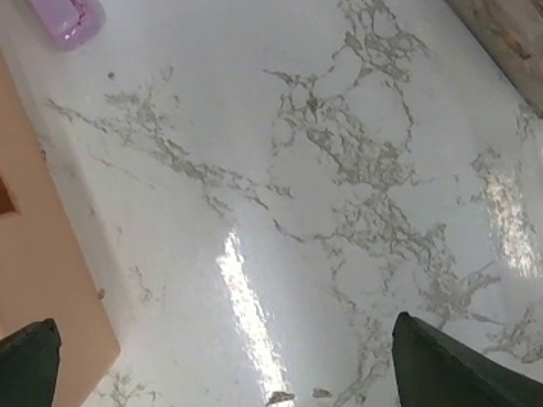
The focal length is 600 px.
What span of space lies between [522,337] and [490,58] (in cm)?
12.4

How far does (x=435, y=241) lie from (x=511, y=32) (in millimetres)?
92

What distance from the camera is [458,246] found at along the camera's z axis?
0.272 meters

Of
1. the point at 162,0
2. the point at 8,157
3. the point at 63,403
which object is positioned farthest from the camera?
the point at 162,0

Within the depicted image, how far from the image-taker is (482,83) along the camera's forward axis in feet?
0.862

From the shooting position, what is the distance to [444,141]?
266 mm

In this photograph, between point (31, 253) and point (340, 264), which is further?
point (340, 264)

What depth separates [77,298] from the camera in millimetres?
257

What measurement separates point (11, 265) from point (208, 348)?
0.107 m

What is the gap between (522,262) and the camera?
0.271m

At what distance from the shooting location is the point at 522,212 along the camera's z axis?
269 mm

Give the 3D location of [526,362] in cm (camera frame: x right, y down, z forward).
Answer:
(11.7, 7.3, 27.7)

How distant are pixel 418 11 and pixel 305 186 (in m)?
0.086

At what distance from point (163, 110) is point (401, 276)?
131 millimetres

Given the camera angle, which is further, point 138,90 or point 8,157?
point 138,90

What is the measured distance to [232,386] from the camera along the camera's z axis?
0.285m

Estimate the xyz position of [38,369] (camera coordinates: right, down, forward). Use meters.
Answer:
(-0.052, 0.037, 0.128)

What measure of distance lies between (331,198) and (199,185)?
60 mm

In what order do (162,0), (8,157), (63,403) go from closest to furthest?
(63,403) < (8,157) < (162,0)

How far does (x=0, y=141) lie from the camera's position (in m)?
0.239

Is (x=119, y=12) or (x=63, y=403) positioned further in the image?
(x=119, y=12)

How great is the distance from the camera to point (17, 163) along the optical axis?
0.810 ft

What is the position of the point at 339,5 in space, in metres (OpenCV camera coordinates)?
(0.028, -0.082, 0.262)
